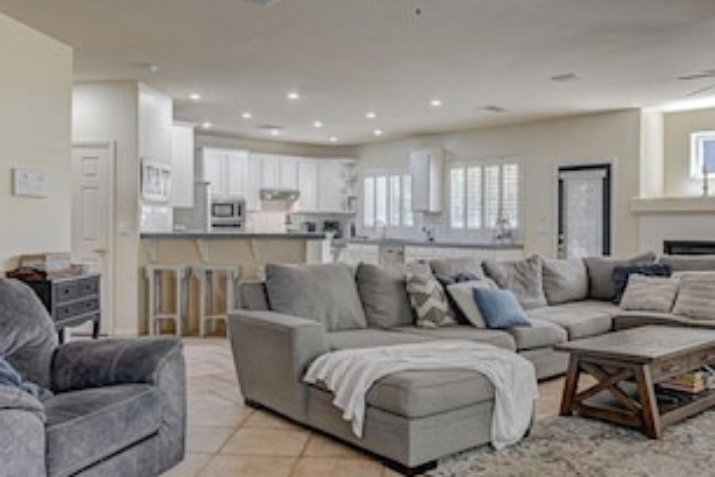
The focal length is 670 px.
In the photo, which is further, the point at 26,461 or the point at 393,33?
the point at 393,33

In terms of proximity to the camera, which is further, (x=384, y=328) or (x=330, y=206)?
(x=330, y=206)

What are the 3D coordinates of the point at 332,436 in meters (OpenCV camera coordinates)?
(-0.12, 1.04, 3.59)

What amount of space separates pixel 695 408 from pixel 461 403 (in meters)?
1.60

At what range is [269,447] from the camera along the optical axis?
3.53 metres

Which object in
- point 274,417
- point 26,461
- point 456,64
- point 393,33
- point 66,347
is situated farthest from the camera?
point 456,64

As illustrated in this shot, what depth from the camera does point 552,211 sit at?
899 cm

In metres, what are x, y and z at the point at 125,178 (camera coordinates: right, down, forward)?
(-2.37, -0.62, 7.01)

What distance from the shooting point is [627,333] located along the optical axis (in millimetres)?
4278

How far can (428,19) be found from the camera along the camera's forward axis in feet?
15.1

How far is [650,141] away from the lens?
26.6 ft

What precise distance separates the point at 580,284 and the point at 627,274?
42 centimetres

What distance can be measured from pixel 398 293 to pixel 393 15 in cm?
191

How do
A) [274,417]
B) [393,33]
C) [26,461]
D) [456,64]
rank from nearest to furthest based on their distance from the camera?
[26,461] → [274,417] → [393,33] → [456,64]

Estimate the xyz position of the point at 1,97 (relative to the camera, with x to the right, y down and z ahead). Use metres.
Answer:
(-2.41, -0.97, 4.65)

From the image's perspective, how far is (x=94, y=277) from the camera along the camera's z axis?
17.2 ft

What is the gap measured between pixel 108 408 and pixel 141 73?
15.2 ft

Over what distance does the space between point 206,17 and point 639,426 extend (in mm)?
3762

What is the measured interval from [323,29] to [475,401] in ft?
9.58

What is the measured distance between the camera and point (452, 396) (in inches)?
127

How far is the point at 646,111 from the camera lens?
802 cm

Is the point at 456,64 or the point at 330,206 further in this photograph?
the point at 330,206

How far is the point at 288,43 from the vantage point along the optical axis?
529 cm
